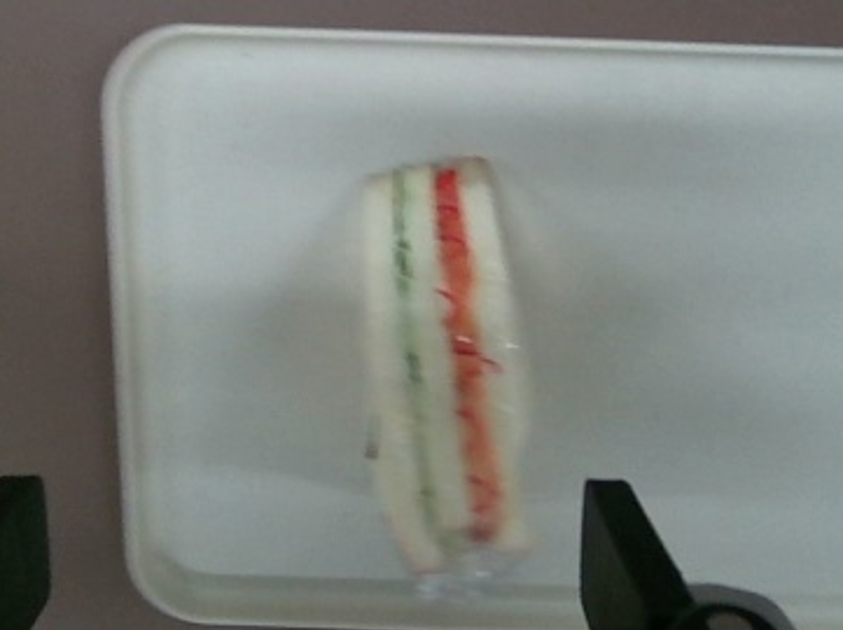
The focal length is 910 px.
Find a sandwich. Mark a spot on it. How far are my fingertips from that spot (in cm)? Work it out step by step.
Where the fingertips would meet: at (322, 488), depth ≈ 16.3 cm
Sandwich: at (442, 362), depth ≈ 31.8 cm
Forward = object depth - fingertip depth = 31.8 - 16.3 = 15.5 cm
Right of the fingertips ≈ 3.1 cm
Down from the fingertips ≈ 0.5 cm
Total distance = √(forward² + right² + down²) = √(15.5² + 3.1² + 0.5²) = 15.8 cm
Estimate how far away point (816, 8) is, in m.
0.340
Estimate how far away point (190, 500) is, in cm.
40.1
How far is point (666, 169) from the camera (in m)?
0.357
